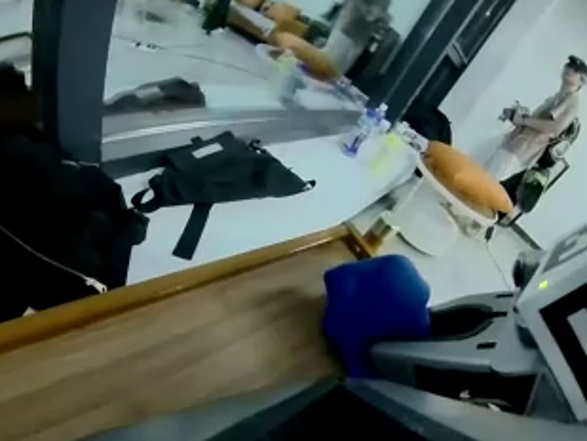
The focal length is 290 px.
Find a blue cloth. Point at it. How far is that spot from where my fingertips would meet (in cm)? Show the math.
Where the fingertips would meet: pixel (353, 373), depth ≈ 11.0 cm
Blue cloth: pixel (375, 297), depth ≈ 19.7 cm
Forward = object depth − fingertip depth = 19.7 − 11.0 = 8.7 cm
Right of the fingertips ≈ 2.1 cm
Down from the fingertips ≈ -1.5 cm
Total distance = √(forward² + right² + down²) = √(8.7² + 2.1² + (-1.5)²) = 9.1 cm
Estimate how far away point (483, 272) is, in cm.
200.8
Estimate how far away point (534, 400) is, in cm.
10.8
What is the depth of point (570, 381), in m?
0.09
